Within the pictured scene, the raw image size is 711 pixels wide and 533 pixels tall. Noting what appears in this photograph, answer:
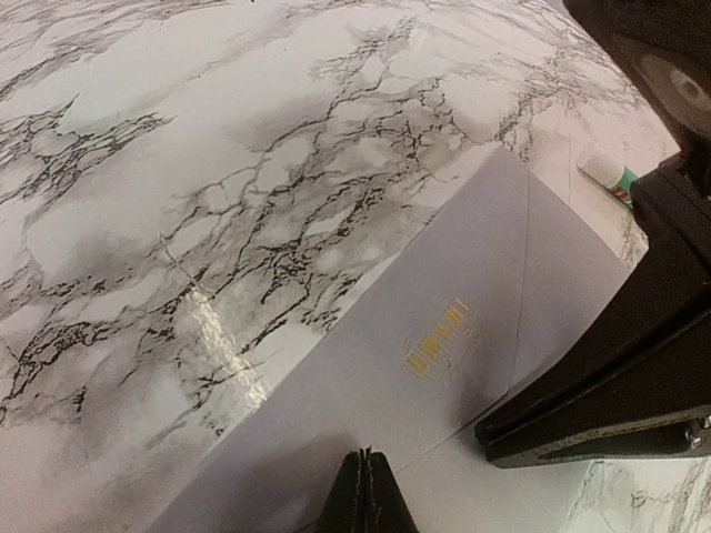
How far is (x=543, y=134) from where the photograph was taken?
0.203m

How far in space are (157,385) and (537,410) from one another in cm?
10.6

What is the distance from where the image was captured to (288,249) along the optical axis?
12.3cm

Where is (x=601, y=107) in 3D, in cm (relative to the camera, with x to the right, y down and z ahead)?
(21.3, -14.9, 26.5)

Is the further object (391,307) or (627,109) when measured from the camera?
(627,109)

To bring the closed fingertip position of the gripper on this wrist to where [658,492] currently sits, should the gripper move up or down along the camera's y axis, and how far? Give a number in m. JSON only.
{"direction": "down", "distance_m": 0.049}

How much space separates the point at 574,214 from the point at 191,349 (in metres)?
0.187

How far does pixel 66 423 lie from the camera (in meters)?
0.079

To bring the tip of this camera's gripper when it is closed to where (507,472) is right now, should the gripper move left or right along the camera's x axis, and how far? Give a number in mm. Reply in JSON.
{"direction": "right", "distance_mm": 47}

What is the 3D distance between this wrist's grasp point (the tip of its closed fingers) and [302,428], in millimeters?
21

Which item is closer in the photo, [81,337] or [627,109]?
[81,337]

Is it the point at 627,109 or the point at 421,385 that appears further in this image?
the point at 627,109

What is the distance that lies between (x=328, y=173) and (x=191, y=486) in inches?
4.65

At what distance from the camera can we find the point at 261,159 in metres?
0.137

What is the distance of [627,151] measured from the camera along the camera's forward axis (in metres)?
0.240

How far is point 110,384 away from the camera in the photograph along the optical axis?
0.089m

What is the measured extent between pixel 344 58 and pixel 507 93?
10.9 centimetres

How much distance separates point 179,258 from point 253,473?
70 mm

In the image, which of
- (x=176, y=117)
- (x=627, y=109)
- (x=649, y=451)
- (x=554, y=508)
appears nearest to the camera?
(x=649, y=451)

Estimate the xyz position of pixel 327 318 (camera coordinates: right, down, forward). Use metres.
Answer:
(-0.011, 0.014, 0.117)

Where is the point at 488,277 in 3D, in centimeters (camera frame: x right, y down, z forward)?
(4.9, 0.1, 14.0)

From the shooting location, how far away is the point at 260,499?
87 mm

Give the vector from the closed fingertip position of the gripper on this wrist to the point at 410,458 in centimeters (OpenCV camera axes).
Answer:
(1.3, 0.2, 1.0)

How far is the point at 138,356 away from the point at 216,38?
0.559ft

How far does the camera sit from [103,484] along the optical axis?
0.249 feet

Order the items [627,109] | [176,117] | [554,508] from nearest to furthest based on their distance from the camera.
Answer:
1. [554,508]
2. [176,117]
3. [627,109]

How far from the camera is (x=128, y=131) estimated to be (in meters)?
0.127
